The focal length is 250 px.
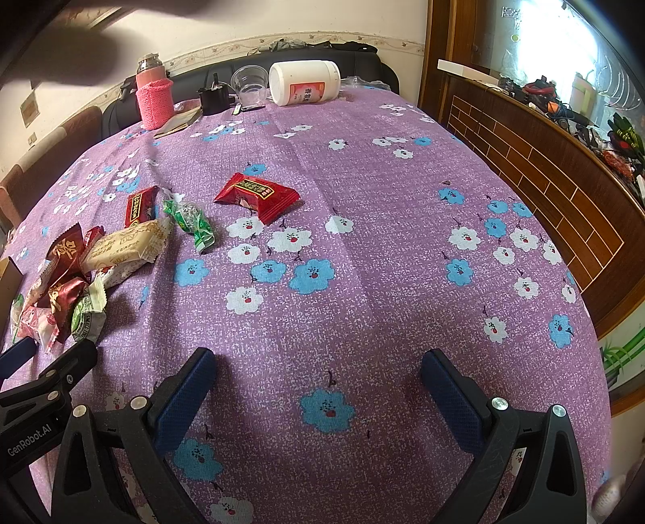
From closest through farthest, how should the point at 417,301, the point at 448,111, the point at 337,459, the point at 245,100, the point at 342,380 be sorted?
the point at 337,459 < the point at 342,380 < the point at 417,301 < the point at 245,100 < the point at 448,111

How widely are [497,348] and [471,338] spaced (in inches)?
0.77

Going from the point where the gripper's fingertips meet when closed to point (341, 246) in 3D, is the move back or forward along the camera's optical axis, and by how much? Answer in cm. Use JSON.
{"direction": "forward", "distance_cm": 2.5}

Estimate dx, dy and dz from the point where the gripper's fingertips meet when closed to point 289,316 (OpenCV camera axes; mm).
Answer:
(-16, -17, -2)

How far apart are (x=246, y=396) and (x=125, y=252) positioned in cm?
12.1

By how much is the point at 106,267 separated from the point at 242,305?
117 millimetres

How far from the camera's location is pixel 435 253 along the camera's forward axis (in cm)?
15.1

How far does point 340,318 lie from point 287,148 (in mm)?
201

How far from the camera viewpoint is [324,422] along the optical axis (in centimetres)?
9.5

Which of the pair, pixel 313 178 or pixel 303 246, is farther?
pixel 313 178

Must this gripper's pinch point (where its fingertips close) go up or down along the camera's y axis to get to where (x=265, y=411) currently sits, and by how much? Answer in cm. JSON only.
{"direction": "down", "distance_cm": 2.3}

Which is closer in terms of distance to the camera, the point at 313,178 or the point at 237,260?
the point at 237,260

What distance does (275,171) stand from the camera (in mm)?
212

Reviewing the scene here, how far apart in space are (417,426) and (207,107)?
553mm

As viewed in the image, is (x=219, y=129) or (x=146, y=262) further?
(x=219, y=129)

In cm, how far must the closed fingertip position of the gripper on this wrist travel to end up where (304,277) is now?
4.0

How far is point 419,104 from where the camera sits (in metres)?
1.152

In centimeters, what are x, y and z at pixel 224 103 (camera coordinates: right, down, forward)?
(-18.6, -34.5, 37.3)

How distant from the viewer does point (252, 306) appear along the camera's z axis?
131 mm

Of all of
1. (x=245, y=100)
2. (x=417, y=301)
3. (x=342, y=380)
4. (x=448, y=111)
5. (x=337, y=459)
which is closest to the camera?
(x=337, y=459)

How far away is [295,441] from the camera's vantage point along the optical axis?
9.0 cm

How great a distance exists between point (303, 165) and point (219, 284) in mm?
143

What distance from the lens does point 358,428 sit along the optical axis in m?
0.093

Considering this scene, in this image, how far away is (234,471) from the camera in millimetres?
79

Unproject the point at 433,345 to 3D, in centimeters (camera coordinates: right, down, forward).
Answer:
(5.9, 3.5, 11.5)

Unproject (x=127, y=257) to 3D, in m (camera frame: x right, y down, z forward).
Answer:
(-0.127, -0.014, 0.128)

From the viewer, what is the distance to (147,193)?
174mm
